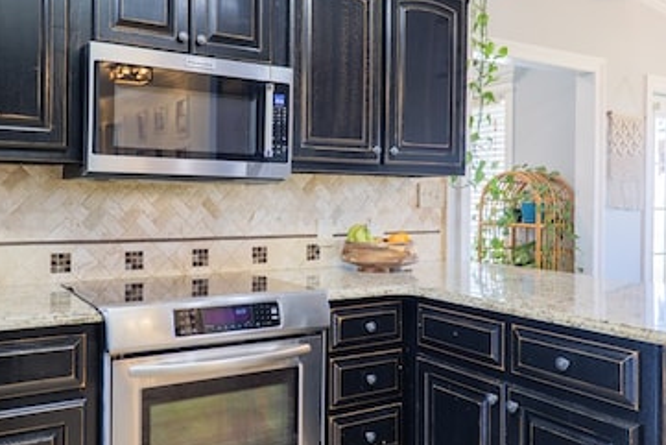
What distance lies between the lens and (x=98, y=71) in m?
1.96

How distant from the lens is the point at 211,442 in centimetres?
199

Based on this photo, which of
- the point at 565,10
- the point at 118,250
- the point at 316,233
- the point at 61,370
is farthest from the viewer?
the point at 565,10

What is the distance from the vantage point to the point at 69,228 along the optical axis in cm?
233

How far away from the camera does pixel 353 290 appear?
7.70 feet

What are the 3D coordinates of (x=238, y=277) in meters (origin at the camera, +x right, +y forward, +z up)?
(-0.39, 2.53, -0.22)

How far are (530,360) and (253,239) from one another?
1.27 meters

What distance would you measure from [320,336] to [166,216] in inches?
33.7

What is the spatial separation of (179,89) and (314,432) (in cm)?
128

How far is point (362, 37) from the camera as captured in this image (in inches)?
106

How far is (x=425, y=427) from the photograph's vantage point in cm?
247

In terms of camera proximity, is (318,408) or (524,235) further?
(524,235)

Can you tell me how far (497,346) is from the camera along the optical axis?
2.17 m

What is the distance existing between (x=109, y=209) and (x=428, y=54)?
5.16ft

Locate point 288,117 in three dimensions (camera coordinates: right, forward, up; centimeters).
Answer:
(-17, 238, 40)

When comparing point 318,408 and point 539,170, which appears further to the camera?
point 539,170

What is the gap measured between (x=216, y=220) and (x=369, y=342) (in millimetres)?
833

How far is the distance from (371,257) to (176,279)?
0.91m

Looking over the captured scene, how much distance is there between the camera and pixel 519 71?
498 cm

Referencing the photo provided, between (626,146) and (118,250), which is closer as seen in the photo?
(118,250)

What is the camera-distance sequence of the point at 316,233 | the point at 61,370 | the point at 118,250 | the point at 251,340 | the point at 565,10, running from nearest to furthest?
the point at 61,370 < the point at 251,340 < the point at 118,250 < the point at 316,233 < the point at 565,10

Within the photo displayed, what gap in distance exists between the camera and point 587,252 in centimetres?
416

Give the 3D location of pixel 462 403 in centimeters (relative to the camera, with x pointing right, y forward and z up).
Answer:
(44, 231, -63)
